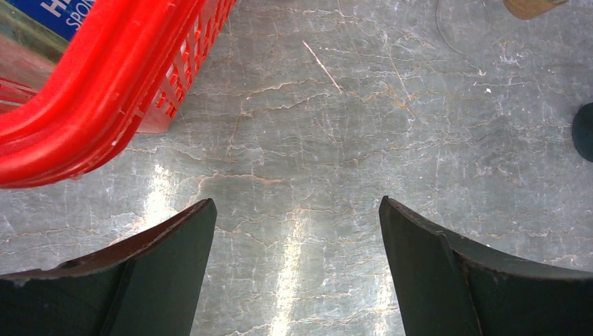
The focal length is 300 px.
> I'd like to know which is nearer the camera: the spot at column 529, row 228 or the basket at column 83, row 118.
The basket at column 83, row 118
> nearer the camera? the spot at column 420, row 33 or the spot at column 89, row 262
The spot at column 89, row 262
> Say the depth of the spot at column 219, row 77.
~29.6 cm
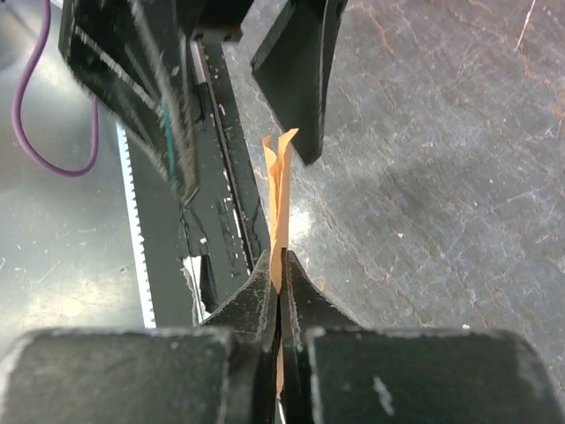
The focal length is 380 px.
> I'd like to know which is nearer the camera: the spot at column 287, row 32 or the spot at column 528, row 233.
The spot at column 287, row 32
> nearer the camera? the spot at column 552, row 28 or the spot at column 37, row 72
The spot at column 552, row 28
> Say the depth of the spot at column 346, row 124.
~40.2 cm
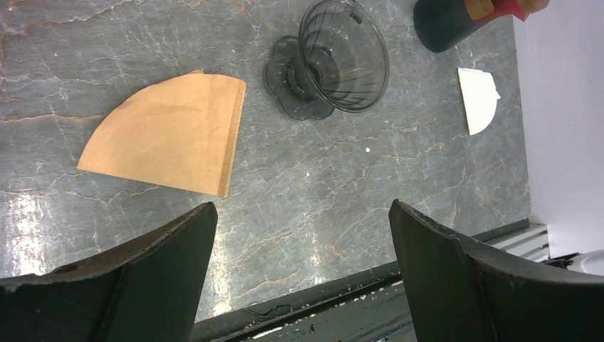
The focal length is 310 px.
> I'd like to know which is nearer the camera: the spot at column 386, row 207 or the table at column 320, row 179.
The table at column 320, row 179
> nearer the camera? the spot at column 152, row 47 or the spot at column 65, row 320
The spot at column 65, row 320
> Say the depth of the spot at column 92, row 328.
~6.2 cm
